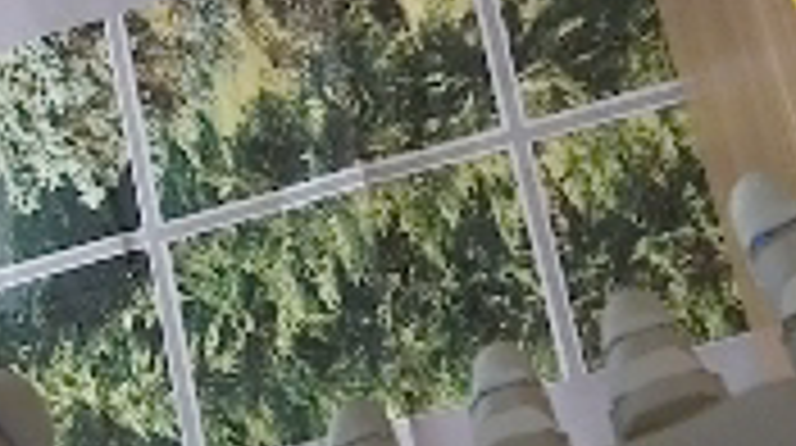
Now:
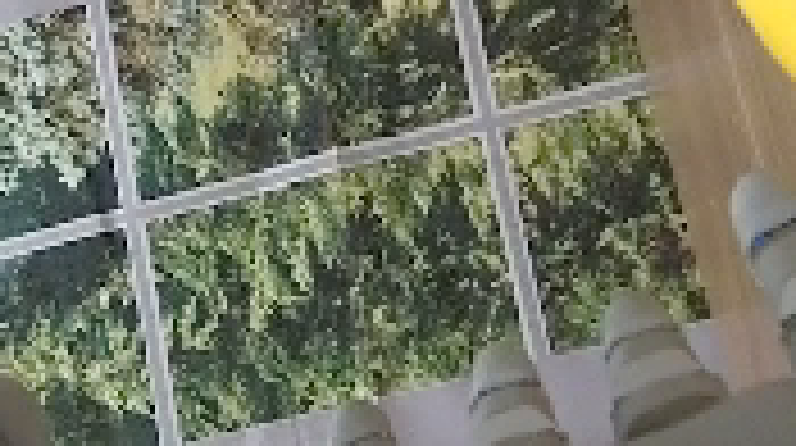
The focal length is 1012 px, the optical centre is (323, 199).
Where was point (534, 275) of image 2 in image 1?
[567, 290]
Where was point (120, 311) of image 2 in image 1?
[143, 333]
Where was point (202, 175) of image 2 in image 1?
[225, 193]
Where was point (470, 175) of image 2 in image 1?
[499, 189]
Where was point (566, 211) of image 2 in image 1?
[598, 224]
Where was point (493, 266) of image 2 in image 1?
[524, 281]
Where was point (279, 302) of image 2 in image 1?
[306, 321]
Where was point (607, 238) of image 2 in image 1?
[641, 252]
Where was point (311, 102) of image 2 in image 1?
[335, 116]
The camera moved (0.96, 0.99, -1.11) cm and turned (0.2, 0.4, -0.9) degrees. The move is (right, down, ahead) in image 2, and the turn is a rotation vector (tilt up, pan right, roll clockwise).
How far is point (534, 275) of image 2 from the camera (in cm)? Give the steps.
Match in image 1: (567, 290)
Lens distortion: small
Corrected for the turn = (567, 290) rotated by (-0.2, -0.4, 0.9) degrees = (558, 297)
Shift in x = 558 − 534 = 24 px
Pixels from centre = 558 − 323 = 235 px
Depth = (focal length × move right − pixels from centre × move ahead) ÷ shift = (1012 × 0.96 − 235 × (-1.11)) ÷ 24 = (971.52 − (-260.85)) ÷ 24 = 1232.37 ÷ 24 = 51.3 cm
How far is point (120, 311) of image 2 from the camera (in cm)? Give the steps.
Match in image 1: (143, 333)
Lens distortion: small, but non-square pixels can throw off triangulation
Estimated depth ≈ 55.0 cm
